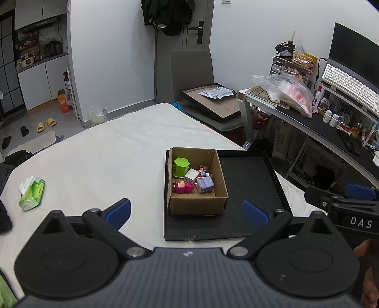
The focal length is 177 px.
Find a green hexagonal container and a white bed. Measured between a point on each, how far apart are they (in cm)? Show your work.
Green hexagonal container: at (181, 167), depth ≈ 57.5 cm
White bed: at (107, 161), depth ≈ 66.3 cm
Offset across the image ≈ 30.7 cm
Depth offset = 66.3 - 57.5 = 8.8 cm
Straight-line distance = √(offset across the image² + depth offset²) = √(30.7² + 8.8²) = 31.9 cm
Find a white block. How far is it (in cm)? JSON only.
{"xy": [191, 174], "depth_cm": 59.4}
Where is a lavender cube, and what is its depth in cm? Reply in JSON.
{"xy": [205, 185], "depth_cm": 54.7}
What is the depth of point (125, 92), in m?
1.779
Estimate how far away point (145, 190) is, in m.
0.572
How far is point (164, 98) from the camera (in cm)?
197.5
